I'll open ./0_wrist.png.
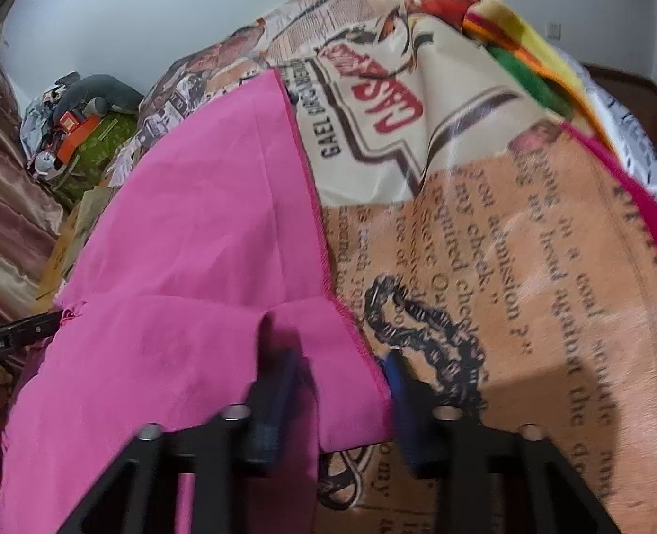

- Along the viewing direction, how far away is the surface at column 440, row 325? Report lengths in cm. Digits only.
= 12.4
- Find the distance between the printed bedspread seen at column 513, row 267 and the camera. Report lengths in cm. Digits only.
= 10.7
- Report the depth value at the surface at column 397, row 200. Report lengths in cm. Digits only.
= 15.9
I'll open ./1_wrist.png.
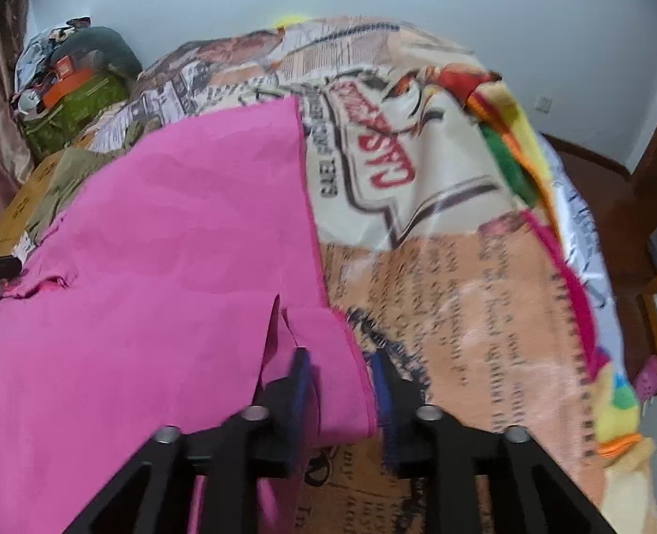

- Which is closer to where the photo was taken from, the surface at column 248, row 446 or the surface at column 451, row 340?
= surface at column 248, row 446
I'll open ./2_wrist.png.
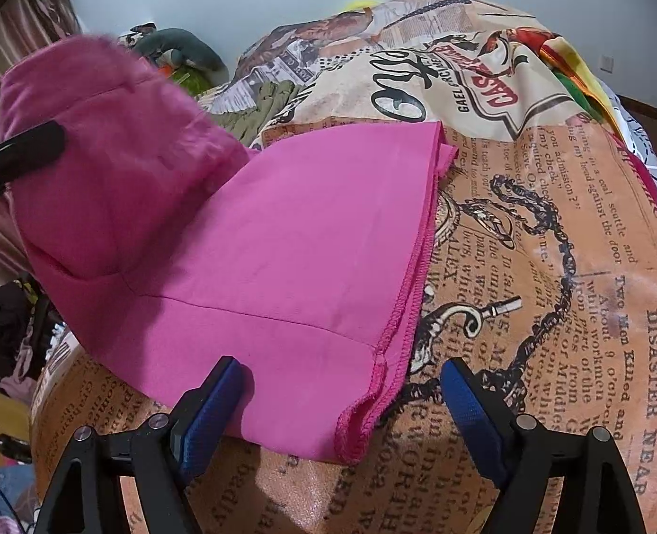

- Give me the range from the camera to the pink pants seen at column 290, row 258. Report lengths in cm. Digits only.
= 14.1
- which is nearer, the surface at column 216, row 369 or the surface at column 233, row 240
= surface at column 216, row 369
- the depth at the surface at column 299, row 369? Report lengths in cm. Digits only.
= 10.6
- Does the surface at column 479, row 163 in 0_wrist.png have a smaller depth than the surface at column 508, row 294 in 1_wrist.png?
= Yes
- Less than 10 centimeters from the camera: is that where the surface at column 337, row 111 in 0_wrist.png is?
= No
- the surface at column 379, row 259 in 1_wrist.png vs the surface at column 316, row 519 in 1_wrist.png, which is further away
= surface at column 379, row 259 in 1_wrist.png
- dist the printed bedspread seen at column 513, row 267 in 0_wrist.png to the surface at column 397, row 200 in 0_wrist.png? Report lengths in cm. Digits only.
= 7.5
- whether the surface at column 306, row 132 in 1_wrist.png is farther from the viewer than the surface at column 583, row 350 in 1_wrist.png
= Yes
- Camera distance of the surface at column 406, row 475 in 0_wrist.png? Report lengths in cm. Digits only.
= 8.7
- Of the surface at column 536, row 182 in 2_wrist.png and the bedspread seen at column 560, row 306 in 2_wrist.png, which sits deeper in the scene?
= surface at column 536, row 182 in 2_wrist.png
